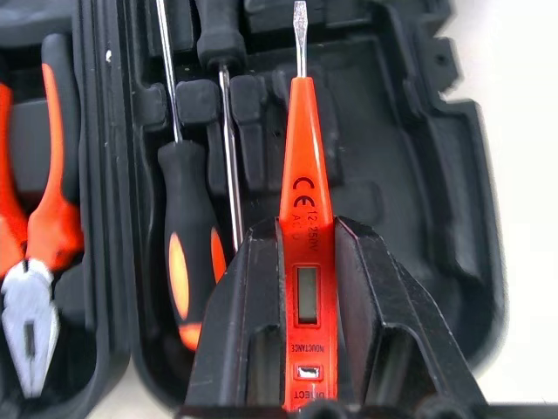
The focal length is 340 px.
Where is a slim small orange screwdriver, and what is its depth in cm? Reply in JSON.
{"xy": [305, 214], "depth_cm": 9.5}
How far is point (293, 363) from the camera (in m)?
0.097
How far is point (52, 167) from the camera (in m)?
0.138
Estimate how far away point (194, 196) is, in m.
0.135
